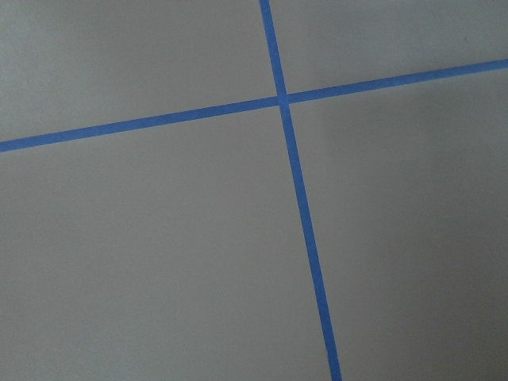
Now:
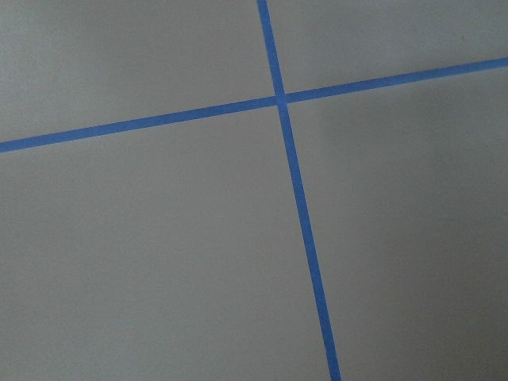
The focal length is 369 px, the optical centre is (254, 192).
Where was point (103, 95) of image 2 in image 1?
[104, 95]
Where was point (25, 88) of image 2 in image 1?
[25, 87]
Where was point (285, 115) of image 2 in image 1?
[287, 115]
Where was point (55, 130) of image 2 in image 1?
[55, 130]
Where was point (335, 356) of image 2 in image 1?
[336, 358]
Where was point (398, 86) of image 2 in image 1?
[401, 87]
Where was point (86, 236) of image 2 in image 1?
[86, 236]
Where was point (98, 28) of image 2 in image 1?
[99, 28]
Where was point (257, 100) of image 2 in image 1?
[259, 100]
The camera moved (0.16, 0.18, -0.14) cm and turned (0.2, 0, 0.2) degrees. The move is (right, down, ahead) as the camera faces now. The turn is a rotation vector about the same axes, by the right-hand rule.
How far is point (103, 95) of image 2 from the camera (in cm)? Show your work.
In image 1: (104, 95)
Lens distortion: small
With the camera's turn undone = (104, 95) rotated by (-0.2, 0, -0.2) degrees = (104, 97)
Disparity in y = 97 − 95 = 2 px, too small to triangulate
Depth ≈ 37.5 cm
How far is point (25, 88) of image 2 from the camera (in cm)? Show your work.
In image 1: (25, 87)
Lens distortion: small
With the camera's turn undone = (25, 87) rotated by (-0.2, 0, -0.2) degrees = (25, 89)
Disparity in y = 89 − 88 = 1 px, too small to triangulate
Depth ≈ 37.2 cm
